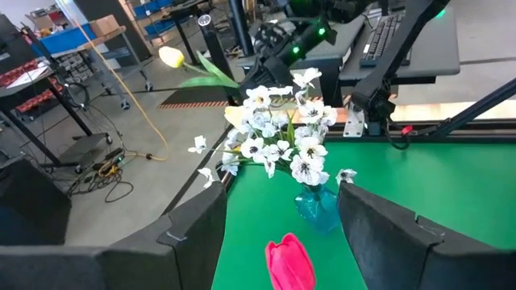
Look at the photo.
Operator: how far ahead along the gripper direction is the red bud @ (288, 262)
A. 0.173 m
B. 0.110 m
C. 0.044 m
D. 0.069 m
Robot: C. 0.044 m
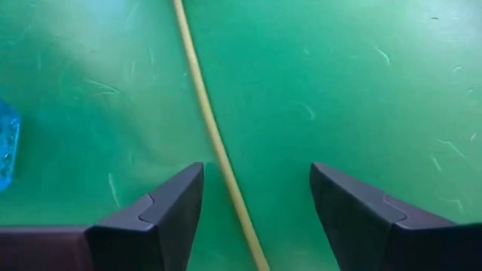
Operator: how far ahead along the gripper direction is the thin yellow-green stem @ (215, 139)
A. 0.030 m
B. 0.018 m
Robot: B. 0.018 m
